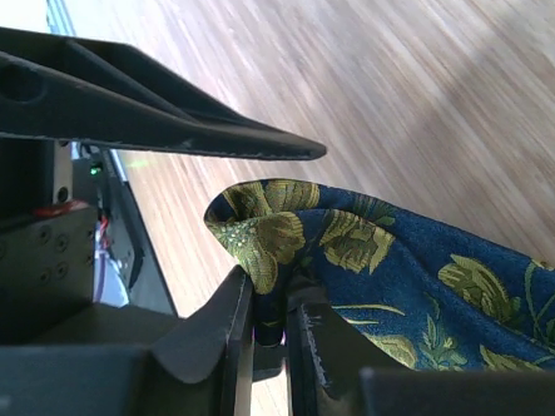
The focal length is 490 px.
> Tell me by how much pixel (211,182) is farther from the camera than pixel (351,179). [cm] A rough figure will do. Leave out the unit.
11
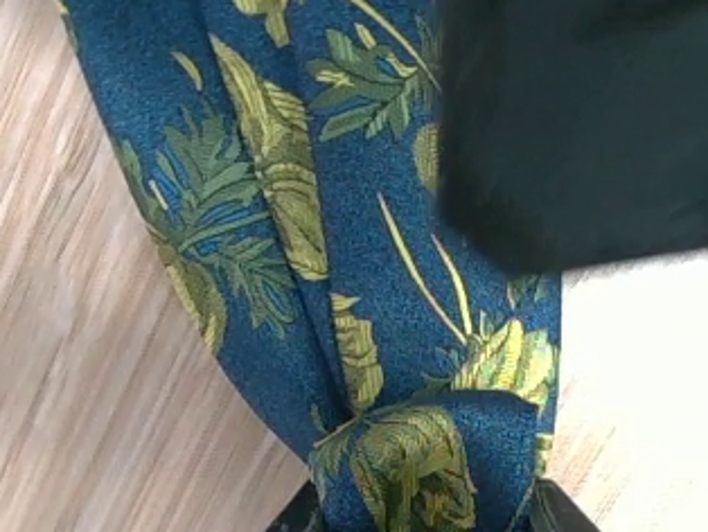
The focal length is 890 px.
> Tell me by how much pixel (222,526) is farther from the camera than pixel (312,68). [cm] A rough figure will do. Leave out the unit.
2
